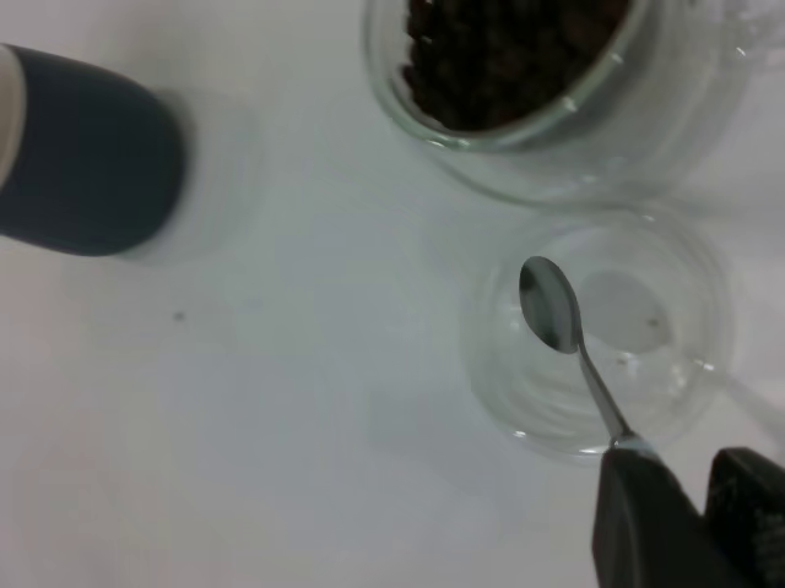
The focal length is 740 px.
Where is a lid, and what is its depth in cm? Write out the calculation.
Location: (601, 331)
Opposite edges: (462, 342), (727, 324)
Size in pixels = √((727 − 462)² + (342 − 324)²) = 266 px
Physical size ≈ 9.2 cm
Depth = focal length × physical size / size in pixels = 740 × 9.2 / 266 = 25.6 cm
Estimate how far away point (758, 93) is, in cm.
23.9
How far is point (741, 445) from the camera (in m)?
0.231
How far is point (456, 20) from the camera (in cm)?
22.4
